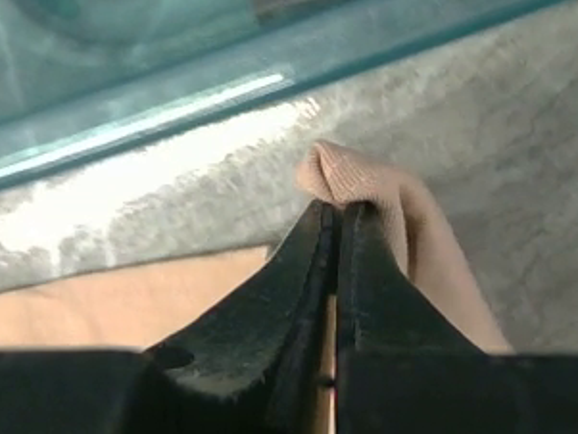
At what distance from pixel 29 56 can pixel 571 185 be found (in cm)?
17.7

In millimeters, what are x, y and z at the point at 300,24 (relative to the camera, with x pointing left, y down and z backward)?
(-2, -37, -142)

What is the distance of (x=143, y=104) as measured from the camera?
154 mm

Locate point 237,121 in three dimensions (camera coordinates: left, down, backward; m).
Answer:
(0.016, -0.030, -0.238)

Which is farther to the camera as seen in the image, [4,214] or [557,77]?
[4,214]

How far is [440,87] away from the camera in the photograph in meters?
0.220

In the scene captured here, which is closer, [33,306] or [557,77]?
[557,77]

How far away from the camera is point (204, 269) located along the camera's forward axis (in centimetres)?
25.2

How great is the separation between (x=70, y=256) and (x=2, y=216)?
27mm

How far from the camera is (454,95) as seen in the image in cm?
21.9

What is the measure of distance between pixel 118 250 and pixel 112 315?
0.074 feet

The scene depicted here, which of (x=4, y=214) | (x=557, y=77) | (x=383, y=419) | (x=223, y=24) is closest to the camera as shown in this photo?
(x=383, y=419)

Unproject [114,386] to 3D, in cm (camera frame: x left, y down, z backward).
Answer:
(0.8, 0.7, -3.5)

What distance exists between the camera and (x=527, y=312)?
0.228 m

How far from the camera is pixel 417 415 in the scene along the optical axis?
0.108ft

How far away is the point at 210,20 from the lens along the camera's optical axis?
0.765 ft

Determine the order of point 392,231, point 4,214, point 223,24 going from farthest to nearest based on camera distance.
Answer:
point 4,214 > point 223,24 > point 392,231

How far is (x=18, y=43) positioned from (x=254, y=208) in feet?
0.311

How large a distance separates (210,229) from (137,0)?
0.076 m

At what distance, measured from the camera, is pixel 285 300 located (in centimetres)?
9.6

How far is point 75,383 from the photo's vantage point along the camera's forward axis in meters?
0.035

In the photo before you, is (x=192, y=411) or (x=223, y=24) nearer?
(x=192, y=411)
